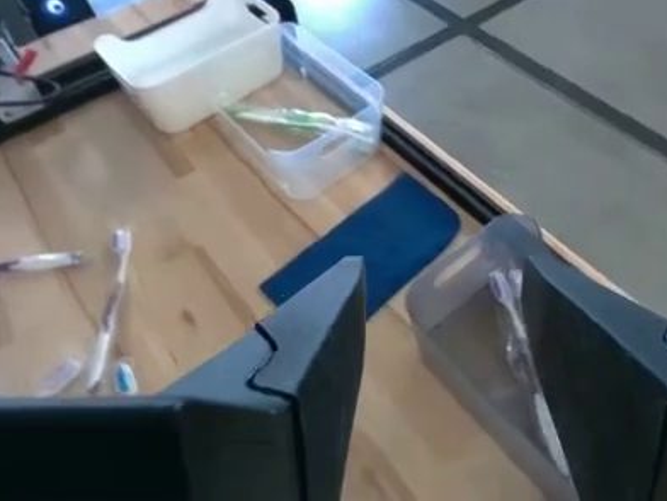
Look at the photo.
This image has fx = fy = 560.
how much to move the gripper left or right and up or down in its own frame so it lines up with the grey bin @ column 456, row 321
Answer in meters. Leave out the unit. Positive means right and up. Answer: (0.036, -0.229)
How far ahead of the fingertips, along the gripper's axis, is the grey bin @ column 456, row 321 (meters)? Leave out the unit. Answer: 0.327
